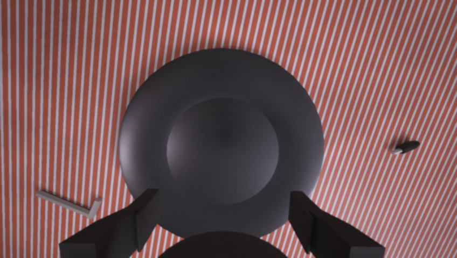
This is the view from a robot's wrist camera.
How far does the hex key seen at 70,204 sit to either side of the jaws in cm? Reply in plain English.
My estimate is 20.2 cm left.

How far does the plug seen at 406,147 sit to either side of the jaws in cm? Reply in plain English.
My estimate is 23.0 cm right.

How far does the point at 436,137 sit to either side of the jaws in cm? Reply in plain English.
My estimate is 28.2 cm right.

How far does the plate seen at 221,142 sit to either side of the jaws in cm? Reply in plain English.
My estimate is 0.5 cm left.

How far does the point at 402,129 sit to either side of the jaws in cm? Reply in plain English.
My estimate is 23.3 cm right.

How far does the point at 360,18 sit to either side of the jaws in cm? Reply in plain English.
My estimate is 15.8 cm right.

